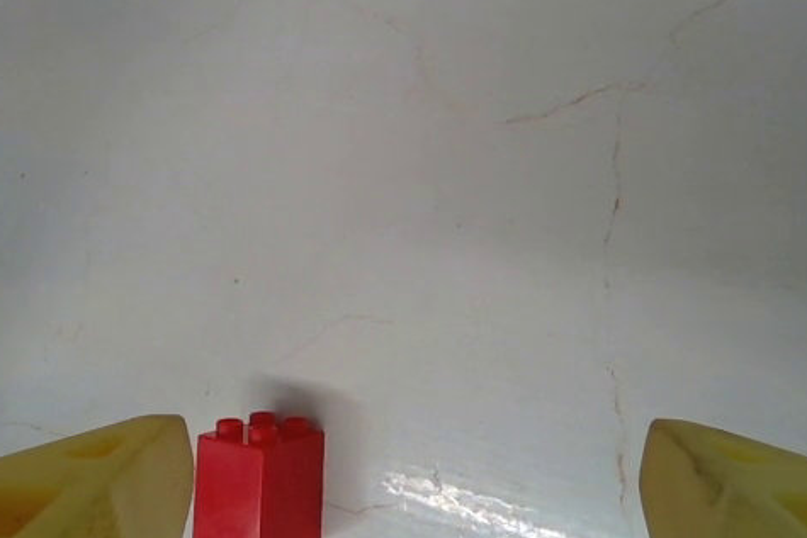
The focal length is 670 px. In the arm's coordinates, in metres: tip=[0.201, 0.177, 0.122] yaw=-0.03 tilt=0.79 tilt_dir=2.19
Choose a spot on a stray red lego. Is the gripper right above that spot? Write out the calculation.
Stray red lego: pixel (259, 508)
Where the gripper would land: (620, 377)
Offset right in the picture ≈ -0.108 m
Offset up in the picture ≈ -0.045 m
Picture right, in the arm's axes = (cos(yaw), sin(yaw)) = (cos(-0.03), sin(-0.03)) = (1.000, -0.030)
Picture up, in the arm's axes = (-sin(yaw), cos(yaw)) = (0.030, 1.000)
Move = offset right × picture right + offset up × picture up = -0.108 × (1.000, -0.030) + (-0.045) × (0.030, 1.000) = (-0.109, -0.042) m
Goal = tip + move = (0.201, 0.177) + (-0.109, -0.042) = (0.092, 0.135) m
Length of the move = √((-0.109)² + (-0.042)²) = 0.117 m
Lined up (within 0.02 m)? 0.117 ≥ 0.02, so no
